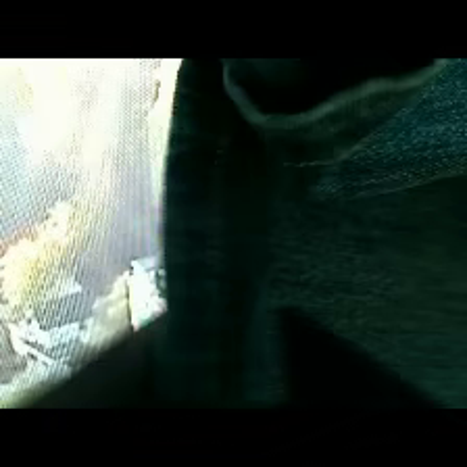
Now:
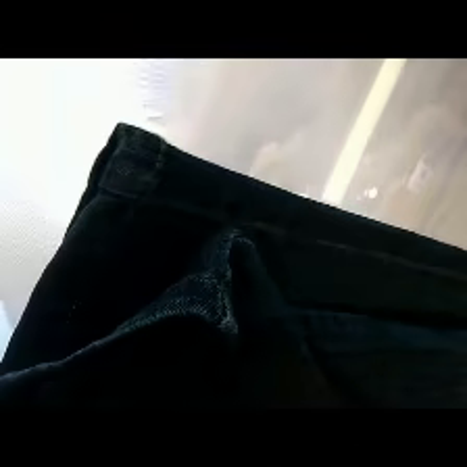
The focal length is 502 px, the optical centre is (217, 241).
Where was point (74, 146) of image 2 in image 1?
out of view
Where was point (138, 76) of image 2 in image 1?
out of view
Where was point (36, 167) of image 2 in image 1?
out of view
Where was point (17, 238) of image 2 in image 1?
out of view
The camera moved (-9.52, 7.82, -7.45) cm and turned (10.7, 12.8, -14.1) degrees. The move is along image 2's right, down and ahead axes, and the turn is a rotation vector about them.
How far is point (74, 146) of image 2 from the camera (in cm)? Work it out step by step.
Match in image 1: out of view, so can't triangulate
Depth ≈ 17.9 cm
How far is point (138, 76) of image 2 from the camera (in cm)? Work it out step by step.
Match in image 1: out of view, so can't triangulate
Depth ≈ 18.2 cm
